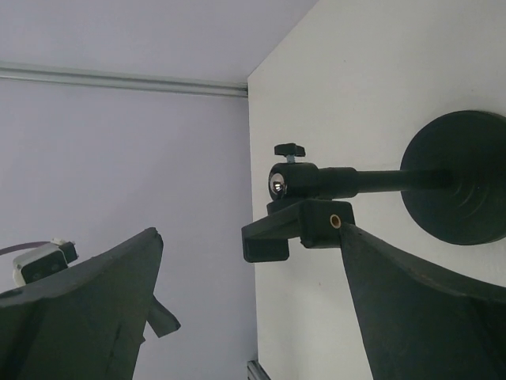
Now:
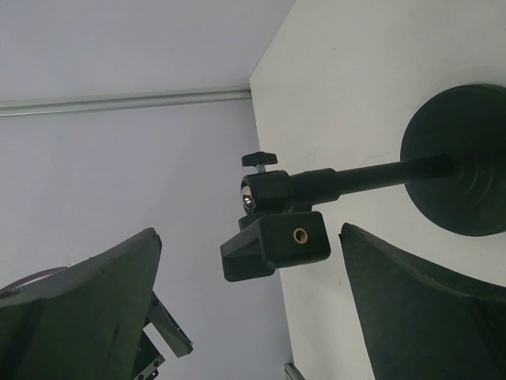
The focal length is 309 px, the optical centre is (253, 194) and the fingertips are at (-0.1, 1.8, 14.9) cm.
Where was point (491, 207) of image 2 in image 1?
[481, 219]
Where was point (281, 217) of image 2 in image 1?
[320, 202]
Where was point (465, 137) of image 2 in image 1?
[465, 155]
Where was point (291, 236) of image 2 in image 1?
[328, 220]
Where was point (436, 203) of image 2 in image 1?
[429, 212]
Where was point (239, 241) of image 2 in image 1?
[269, 222]
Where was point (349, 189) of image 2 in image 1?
[365, 189]
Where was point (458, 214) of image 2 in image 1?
[449, 223]
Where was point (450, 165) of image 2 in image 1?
[449, 179]
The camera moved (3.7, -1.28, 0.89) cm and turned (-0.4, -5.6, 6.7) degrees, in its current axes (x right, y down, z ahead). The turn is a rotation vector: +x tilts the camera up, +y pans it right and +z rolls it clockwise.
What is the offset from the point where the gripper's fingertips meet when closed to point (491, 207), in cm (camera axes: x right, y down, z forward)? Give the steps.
In image 1: (481, 219)
Lens distortion: small
With the camera's turn undone = (481, 219) rotated by (0.4, 5.6, -6.7) degrees = (533, 188)
Shift in x = 533 - 491 = 42 px
Pixels from centre = 533 - 253 = 280 px
Depth = (focal length · move right - pixels from centre · move ahead) / shift = (309 · 3.7 - 280 · 0.89) / 42 = (1143.3 - 249.2) / 42 = 894.1 / 42 = 21.3 cm
Right of the camera ≈ 16.6 cm
Down from the camera ≈ 0.9 cm
Offset = (right, down, depth) - fingertips = (16.6, 0.9, 21.3) - (-0.1, 1.8, 14.9) = (16.7, -0.9, 6.4) cm
If I closed now, would that point be between the fingertips? no
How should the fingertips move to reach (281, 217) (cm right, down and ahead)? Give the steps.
In image 1: (320, 202)
Lens distortion: small
With the camera's turn undone = (320, 202) rotated by (0.4, 5.6, -6.7) degrees = (353, 190)
Shift in x = 353 - 281 = 72 px
Pixels from centre = 353 - 253 = 100 px
Depth = (focal length · move right - pixels from centre · move ahead) / shift = (309 · 3.7 - 100 · 0.89) / 72 = (1143.3 - 89) / 72 = 1054.3 / 72 = 14.6 cm
Right of the camera = (x - centre x) · depth / focal length = (281 - 253) · 14.6 / 309 = 1.3 cm
Down from the camera = (y - centre y) · depth / focal length = (217 - 194) · 14.6 / 309 = 1.1 cm
Offset = (right, down, depth) - fingertips = (1.3, 1.1, 14.6) - (-0.1, 1.8, 14.9) = (1.4, -0.7, -0.3) cm
If I closed now, would that point be between the fingertips? yes
